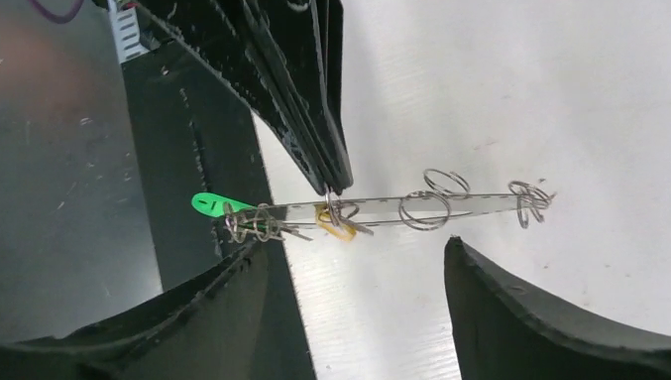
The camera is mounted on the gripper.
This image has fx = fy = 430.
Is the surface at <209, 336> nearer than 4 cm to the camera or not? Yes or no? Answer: no
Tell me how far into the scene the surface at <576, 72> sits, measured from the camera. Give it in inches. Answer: 14.0
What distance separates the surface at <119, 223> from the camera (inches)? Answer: 17.0
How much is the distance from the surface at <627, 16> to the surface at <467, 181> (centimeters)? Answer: 19.6
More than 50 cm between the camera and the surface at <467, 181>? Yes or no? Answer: no
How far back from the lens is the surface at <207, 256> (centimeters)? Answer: 40.6
